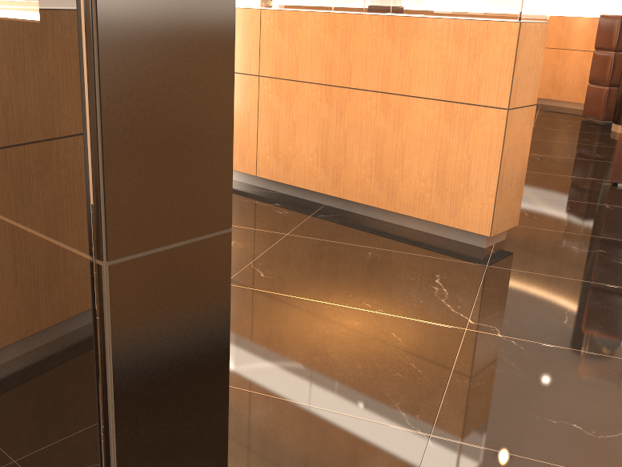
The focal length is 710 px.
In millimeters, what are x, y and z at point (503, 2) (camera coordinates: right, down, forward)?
(1154, -1387, 4334)

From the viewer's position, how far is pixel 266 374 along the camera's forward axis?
3.02 meters

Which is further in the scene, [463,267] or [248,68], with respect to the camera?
[248,68]

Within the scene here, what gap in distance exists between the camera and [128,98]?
1.54 metres

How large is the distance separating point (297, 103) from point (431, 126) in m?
1.20

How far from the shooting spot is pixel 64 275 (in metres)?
1.53

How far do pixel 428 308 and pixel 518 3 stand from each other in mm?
1920

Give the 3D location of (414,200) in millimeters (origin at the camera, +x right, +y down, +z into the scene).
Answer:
(723, -230, 5025)

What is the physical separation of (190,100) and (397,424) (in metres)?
1.60

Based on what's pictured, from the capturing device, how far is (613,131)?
987 cm

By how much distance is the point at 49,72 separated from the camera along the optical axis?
1.39m

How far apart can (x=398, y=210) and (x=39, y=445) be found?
12.6 feet

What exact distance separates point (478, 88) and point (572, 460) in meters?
2.62

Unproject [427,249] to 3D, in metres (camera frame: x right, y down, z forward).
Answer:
(0.77, 0.11, 4.72)

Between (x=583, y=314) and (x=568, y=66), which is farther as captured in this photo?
(x=568, y=66)

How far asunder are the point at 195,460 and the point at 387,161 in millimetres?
3430

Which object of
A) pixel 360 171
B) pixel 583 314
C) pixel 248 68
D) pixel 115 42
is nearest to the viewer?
pixel 115 42

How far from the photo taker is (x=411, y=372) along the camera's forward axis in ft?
10.2

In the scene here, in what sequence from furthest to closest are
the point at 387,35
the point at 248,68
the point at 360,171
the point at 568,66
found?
the point at 568,66, the point at 248,68, the point at 360,171, the point at 387,35

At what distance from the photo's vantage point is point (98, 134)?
1.51 metres

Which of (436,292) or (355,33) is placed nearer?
(436,292)

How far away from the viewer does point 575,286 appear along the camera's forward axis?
13.8 feet

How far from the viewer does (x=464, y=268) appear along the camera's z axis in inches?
174
